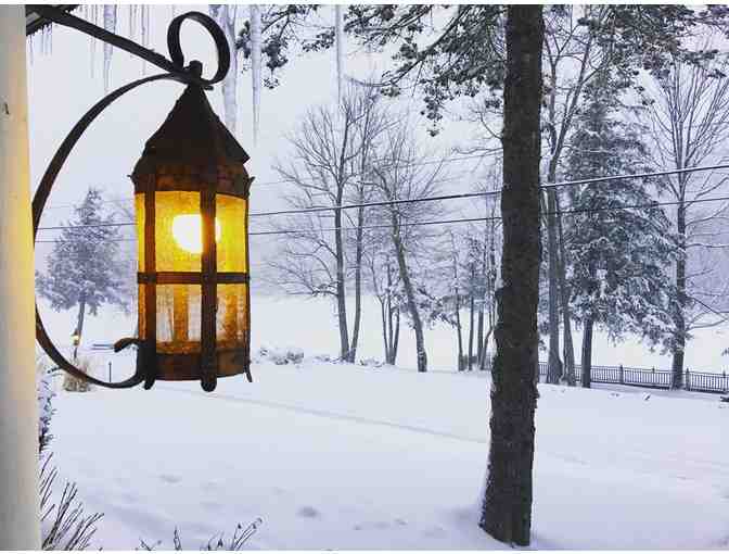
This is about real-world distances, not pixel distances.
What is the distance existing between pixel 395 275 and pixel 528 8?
15.8 m

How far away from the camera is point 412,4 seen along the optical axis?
5.39 meters

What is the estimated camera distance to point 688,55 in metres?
5.63

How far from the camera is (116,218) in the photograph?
25703 mm

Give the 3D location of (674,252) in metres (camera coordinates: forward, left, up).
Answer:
(15.33, -7.96, 0.63)

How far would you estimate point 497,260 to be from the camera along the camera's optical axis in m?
20.3

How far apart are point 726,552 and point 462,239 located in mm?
16857

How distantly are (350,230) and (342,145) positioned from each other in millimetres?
2852

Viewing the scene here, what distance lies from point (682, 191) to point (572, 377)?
5.34 meters

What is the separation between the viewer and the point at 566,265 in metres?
15.9

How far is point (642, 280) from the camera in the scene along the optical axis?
606 inches

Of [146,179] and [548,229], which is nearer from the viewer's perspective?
[146,179]

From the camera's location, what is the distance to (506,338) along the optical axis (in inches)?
155

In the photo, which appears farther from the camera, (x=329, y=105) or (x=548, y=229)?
(x=329, y=105)

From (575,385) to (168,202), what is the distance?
15236mm

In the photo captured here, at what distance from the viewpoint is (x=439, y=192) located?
1778 centimetres

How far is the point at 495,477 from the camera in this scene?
13.1 feet

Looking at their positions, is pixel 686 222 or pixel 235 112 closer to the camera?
pixel 235 112

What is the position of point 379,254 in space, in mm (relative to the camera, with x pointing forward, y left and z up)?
(19219, -472, 717)

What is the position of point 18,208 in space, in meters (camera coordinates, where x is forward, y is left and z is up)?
(0.84, 0.49, 0.10)

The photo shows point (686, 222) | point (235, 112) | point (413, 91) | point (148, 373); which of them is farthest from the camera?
point (686, 222)

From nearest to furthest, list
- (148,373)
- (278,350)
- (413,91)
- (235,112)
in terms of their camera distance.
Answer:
1. (148,373)
2. (235,112)
3. (413,91)
4. (278,350)

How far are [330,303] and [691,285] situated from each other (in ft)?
39.1
